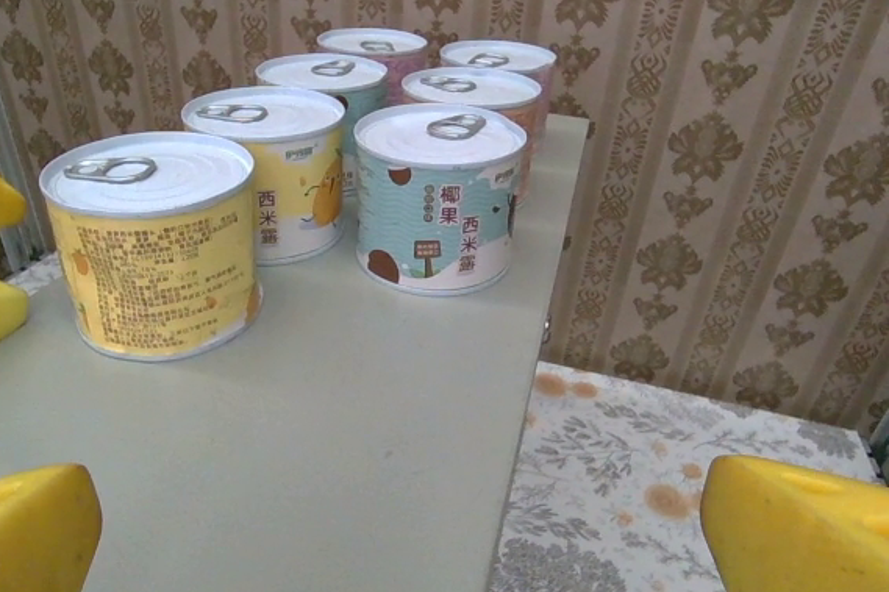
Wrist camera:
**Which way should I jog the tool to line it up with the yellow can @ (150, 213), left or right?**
left

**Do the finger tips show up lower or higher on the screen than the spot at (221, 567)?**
higher

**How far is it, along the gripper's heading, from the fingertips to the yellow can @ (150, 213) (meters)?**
0.11 meters

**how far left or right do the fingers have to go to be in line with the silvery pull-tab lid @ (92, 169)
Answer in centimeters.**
left by 11 centimeters

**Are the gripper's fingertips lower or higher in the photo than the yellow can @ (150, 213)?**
lower

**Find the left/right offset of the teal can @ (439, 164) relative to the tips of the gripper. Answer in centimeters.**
right by 2 centimeters

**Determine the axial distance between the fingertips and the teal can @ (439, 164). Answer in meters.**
0.16 meters

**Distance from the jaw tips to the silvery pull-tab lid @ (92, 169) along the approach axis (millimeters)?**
150 millimeters

